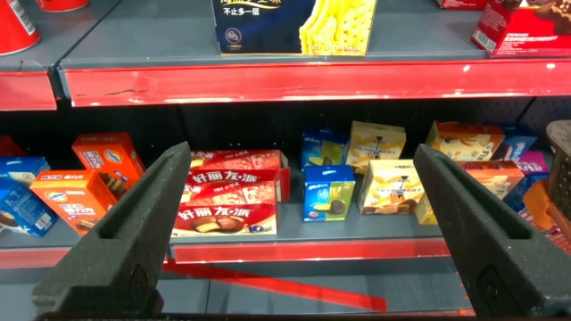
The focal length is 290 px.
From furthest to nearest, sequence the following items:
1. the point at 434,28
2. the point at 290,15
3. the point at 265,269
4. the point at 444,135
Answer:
the point at 265,269 → the point at 444,135 → the point at 434,28 → the point at 290,15

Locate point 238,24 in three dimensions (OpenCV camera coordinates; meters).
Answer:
(-0.049, -0.145, 0.302)

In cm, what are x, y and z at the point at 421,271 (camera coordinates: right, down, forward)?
(43.9, 34.8, 95.2)

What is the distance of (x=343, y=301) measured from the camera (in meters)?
0.897

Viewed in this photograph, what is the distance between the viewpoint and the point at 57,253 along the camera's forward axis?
625mm

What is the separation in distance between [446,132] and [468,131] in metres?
0.045

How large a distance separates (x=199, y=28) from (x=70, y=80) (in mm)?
162

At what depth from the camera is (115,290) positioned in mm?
66

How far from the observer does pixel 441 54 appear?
0.333m

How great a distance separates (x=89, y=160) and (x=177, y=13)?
37.7cm

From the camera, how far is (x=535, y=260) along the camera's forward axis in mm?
71

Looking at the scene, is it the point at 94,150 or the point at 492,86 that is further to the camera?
the point at 94,150

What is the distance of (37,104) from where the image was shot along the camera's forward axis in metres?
0.322

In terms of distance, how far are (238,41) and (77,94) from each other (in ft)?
0.620

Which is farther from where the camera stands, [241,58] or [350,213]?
[350,213]

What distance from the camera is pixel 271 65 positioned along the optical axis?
1.044ft

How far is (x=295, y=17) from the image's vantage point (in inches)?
11.68

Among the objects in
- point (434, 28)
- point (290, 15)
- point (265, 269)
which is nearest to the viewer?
point (290, 15)

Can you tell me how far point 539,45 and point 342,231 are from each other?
0.458 m

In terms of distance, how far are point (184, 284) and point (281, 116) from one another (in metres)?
0.628

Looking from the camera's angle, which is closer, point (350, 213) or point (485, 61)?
point (485, 61)

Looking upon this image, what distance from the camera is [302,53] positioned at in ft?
1.064

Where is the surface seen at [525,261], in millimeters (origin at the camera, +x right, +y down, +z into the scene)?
(58, 24, 71)
